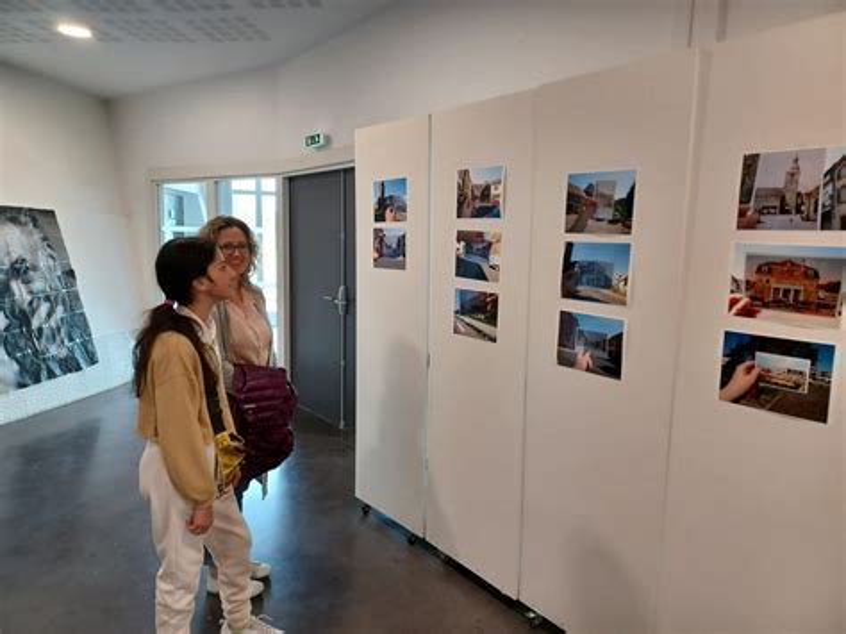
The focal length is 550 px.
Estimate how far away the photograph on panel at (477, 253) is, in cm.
221.3
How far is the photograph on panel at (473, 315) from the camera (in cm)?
225.6
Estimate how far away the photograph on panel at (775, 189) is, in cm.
141.3
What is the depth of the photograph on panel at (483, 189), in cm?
217.4
